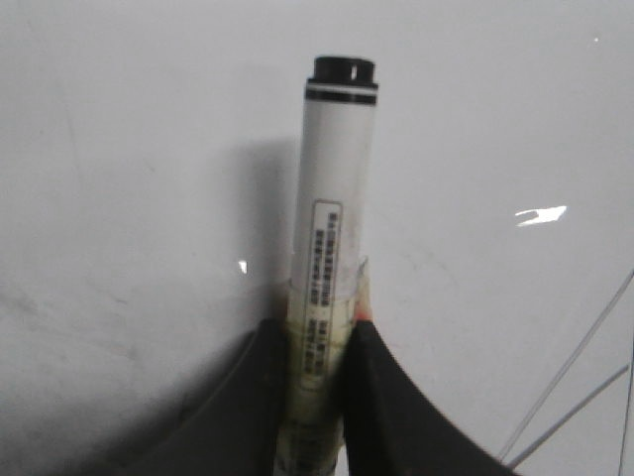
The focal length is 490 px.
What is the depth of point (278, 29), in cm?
12.6
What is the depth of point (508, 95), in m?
0.151
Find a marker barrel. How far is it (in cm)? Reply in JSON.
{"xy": [333, 248], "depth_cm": 10.1}
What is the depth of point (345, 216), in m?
0.100
